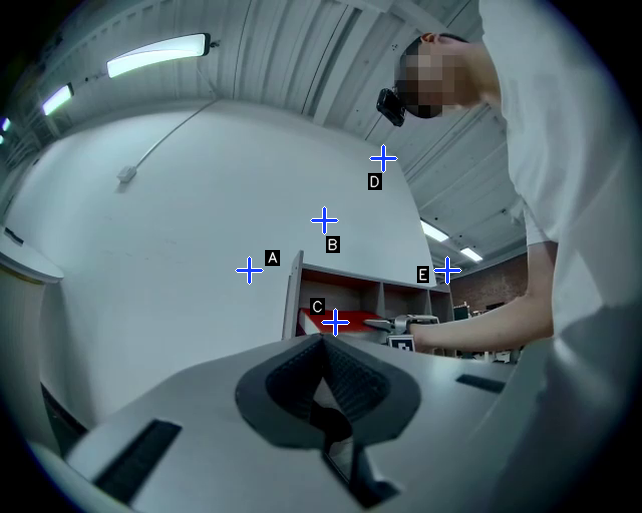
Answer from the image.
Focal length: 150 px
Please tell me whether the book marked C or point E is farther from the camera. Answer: Point E
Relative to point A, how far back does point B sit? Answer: About 20.8 cm
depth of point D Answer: About 133.9 cm
